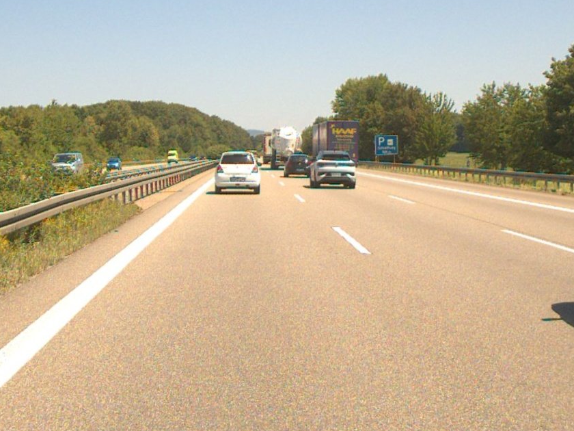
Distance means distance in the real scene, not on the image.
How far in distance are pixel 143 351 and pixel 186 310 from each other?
87.1 inches

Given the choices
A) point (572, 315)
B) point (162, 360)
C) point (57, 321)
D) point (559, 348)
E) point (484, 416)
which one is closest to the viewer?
point (484, 416)

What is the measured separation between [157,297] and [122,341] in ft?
9.17

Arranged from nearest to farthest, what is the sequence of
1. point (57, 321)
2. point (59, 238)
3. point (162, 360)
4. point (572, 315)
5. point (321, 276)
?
1. point (162, 360)
2. point (57, 321)
3. point (572, 315)
4. point (321, 276)
5. point (59, 238)

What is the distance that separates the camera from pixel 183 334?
9255 millimetres

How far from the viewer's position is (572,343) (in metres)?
9.22

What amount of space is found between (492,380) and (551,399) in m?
0.64

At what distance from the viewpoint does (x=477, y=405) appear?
6879mm

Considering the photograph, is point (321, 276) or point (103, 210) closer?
point (321, 276)

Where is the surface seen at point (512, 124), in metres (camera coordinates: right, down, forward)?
(14.71, -5.63, 71.81)

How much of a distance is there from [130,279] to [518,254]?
6633 millimetres

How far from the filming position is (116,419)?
6.45 meters

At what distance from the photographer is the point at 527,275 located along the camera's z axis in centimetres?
1431

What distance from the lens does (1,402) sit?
6825 mm

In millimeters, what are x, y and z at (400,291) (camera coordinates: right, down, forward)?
(1284, 808, 12548)

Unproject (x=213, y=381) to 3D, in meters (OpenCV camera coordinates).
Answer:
(-0.50, 1.07, 7.55)

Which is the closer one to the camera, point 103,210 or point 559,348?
point 559,348

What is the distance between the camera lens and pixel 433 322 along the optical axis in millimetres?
10254

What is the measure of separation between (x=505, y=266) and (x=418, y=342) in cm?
661

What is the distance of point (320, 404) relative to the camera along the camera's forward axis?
6.87 metres

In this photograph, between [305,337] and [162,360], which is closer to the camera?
[162,360]

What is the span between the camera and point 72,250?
16741mm

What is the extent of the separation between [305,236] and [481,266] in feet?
18.1
